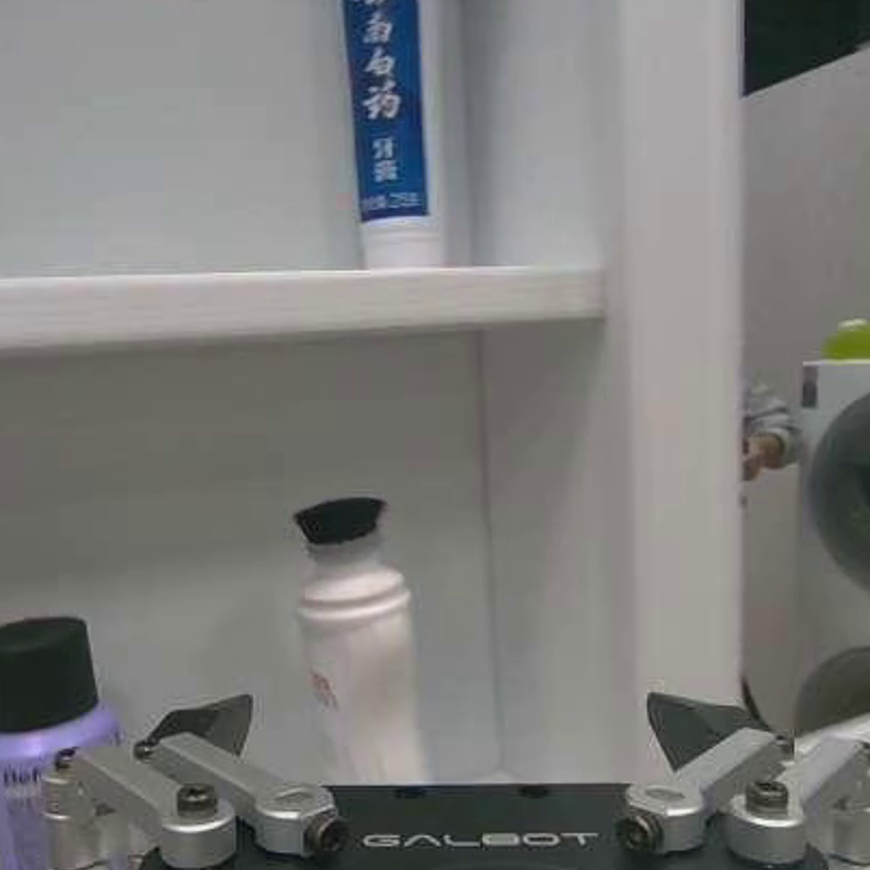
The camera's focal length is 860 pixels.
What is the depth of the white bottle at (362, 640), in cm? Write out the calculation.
Real size ≈ 3.8 cm
Edges: (303, 647), (413, 635)
Apparent size = √((413 - 303)² + (647 - 635)²) = 111 px
Depth = focal length · real size / apparent size = 860 · 3.8 / 111 = 29.4 cm
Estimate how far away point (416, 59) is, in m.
0.307
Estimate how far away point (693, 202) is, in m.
0.277
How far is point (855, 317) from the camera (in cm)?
203.6
